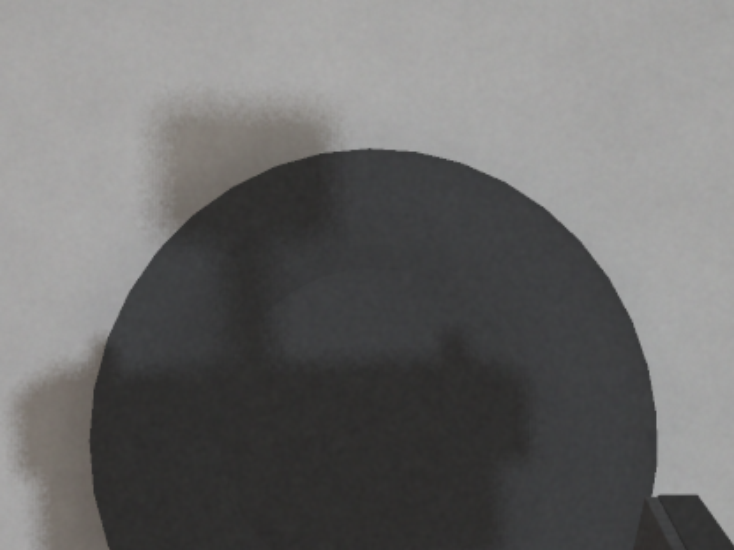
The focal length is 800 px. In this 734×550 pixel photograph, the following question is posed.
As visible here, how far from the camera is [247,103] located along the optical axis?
32.3 centimetres

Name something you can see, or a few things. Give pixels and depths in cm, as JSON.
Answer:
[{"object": "plate", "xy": [373, 422], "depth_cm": 31.5}]

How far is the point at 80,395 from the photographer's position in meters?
0.303

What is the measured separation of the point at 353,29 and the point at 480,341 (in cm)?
13.9

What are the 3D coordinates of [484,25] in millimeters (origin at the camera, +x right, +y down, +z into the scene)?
(50, -106, 341)

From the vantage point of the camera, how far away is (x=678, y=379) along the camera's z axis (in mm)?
339

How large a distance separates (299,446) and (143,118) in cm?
14.3

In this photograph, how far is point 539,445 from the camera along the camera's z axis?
0.323 metres

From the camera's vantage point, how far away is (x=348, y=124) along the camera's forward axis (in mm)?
328

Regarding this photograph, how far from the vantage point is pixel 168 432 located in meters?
0.297

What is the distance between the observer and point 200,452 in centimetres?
30.2

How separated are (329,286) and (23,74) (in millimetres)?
149

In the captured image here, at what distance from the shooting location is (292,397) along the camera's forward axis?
311 millimetres

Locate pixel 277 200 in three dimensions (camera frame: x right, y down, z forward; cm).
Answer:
(-3.4, -2.9, 30.7)
